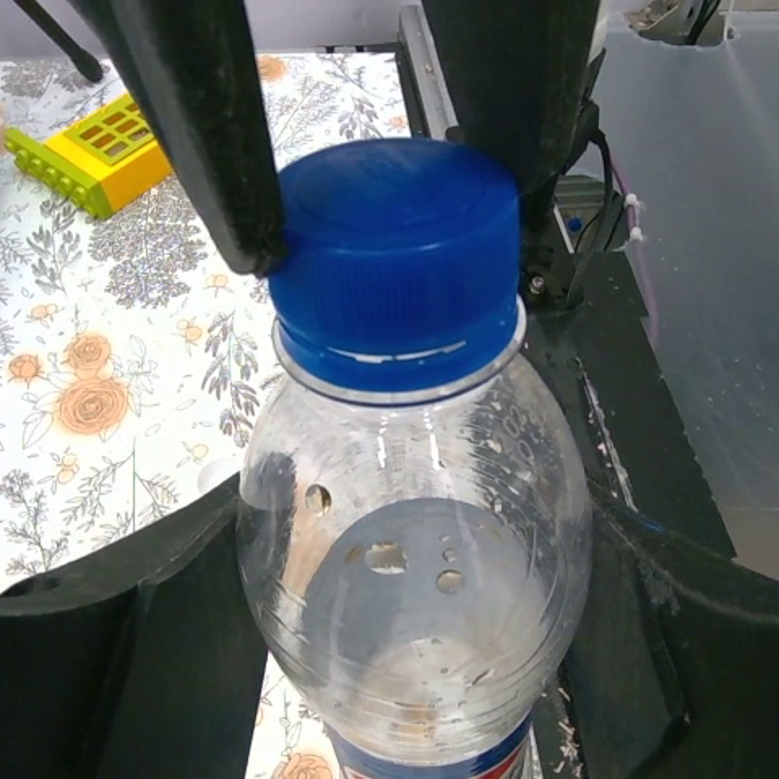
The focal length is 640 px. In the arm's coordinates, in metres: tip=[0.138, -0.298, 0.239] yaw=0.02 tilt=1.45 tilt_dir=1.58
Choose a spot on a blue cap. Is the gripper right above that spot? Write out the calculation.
Blue cap: pixel (398, 275)
Going straight down, the gripper lands at: (417, 472)
Offset right in the image ≈ -0.006 m
Offset up in the image ≈ -0.021 m, ignoring height (the point only appears above the landing spot because of the viewpoint)
Image right, in the arm's axes = (cos(yaw), sin(yaw)) = (cos(0.02), sin(0.02)) = (1.000, 0.020)
Image up, in the arm's axes = (-sin(yaw), cos(yaw)) = (-0.020, 1.000)
Move = offset right × image right + offset up × image up = -0.006 × (1.000, 0.020) + (-0.021) × (-0.020, 1.000) = (-0.006, -0.021) m
New position = tip + move = (0.138, -0.298) + (-0.006, -0.021) = (0.132, -0.319) m
Distance to move = √((-0.006)² + (-0.021)²) = 0.022 m
Lined up (within 0.02 m)? 0.022 ≥ 0.02, so no
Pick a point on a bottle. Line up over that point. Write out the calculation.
Bottle: pixel (416, 518)
Going straight down, the gripper lands at: (417, 472)
Offset right in the image ≈ -0.004 m
Offset up in the image ≈ -0.033 m
Image right, in the arm's axes = (cos(yaw), sin(yaw)) = (cos(0.02), sin(0.02)) = (1.000, 0.020)
Image up, in the arm's axes = (-sin(yaw), cos(yaw)) = (-0.020, 1.000)
Move = offset right × image right + offset up × image up = -0.004 × (1.000, 0.020) + (-0.033) × (-0.020, 1.000) = (-0.003, -0.033) m
New position = tip + move = (0.138, -0.298) + (-0.003, -0.033) = (0.135, -0.331) m
Distance to move = √((-0.003)² + (-0.033)²) = 0.033 m
Lined up before moving (within 0.02 m)? 0.033 ≥ 0.02, so no
